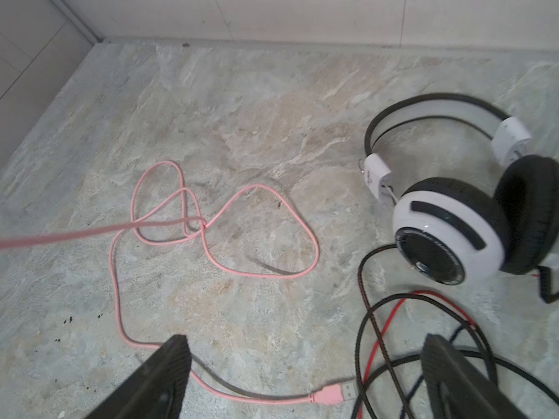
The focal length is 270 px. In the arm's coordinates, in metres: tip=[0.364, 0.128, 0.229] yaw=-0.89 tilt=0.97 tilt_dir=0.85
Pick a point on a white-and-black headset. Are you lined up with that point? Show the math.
White-and-black headset: at (466, 235)
Spot straight below the gripper: (350, 349)
Offset right in the image ≈ 0.105 m
Offset up in the image ≈ 0.074 m
Image right, in the arm's axes = (cos(yaw), sin(yaw)) = (cos(-0.89), sin(-0.89)) = (0.629, -0.777)
Image up, in the arm's axes = (-sin(yaw), cos(yaw)) = (0.777, 0.629)
Move = offset right * image right + offset up * image up = 0.105 * (0.629, -0.777) + 0.074 * (0.777, 0.629) = (0.124, -0.035) m
Goal = tip + move = (0.364, 0.128) + (0.124, -0.035) = (0.488, 0.093) m
Length of the move = sqrt(0.124^2 + (-0.035)^2) = 0.129 m
Lined up (within 0.02 m)? 0.129 >= 0.02, so no
